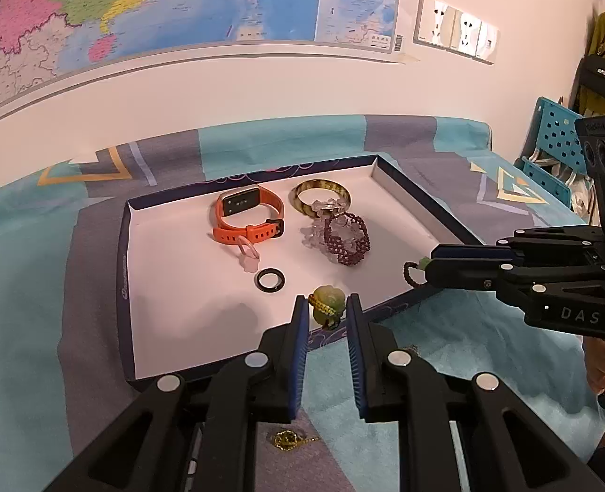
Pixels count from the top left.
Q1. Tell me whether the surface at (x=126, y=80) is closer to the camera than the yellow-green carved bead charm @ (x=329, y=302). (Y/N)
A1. N

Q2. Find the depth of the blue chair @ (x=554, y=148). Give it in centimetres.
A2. Roughly 59.3 centimetres.

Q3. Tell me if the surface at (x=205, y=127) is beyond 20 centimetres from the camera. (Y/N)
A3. Y

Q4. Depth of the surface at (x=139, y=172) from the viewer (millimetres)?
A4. Close to 325 millimetres.

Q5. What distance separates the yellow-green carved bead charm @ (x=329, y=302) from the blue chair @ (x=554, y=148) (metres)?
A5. About 0.940 metres.

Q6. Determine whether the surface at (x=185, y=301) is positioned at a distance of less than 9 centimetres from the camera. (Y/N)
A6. N

